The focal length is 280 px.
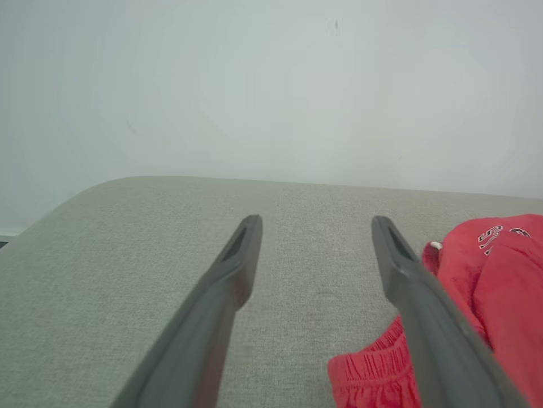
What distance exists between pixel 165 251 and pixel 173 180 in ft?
0.649

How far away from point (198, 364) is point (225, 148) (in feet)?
1.939

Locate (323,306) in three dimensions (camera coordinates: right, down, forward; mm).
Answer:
(44, 87, 225)

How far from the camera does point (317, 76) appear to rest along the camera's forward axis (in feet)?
1.783

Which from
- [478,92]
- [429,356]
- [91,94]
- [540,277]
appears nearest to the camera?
[429,356]

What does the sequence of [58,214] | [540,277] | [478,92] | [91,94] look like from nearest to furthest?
[540,277]
[58,214]
[478,92]
[91,94]

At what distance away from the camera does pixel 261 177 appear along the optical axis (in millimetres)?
647

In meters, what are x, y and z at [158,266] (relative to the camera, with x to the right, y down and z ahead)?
(-0.108, 0.060, 0.277)

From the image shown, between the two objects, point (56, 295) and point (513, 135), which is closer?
point (56, 295)

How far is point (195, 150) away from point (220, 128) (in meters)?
0.075

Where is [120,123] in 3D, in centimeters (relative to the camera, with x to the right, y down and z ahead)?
(-31.7, -16.9, 62.3)

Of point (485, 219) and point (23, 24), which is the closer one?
point (485, 219)

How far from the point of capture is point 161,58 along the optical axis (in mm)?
559

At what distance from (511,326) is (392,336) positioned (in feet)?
0.285

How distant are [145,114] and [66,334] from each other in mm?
496

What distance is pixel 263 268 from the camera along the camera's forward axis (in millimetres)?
265

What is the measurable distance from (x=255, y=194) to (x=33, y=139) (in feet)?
1.890

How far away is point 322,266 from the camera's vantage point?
26.5 cm

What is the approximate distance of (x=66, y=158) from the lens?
26.34 inches

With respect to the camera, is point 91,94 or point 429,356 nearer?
point 429,356

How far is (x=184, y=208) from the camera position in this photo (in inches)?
14.78

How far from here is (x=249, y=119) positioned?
593mm

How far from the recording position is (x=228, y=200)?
1.275ft
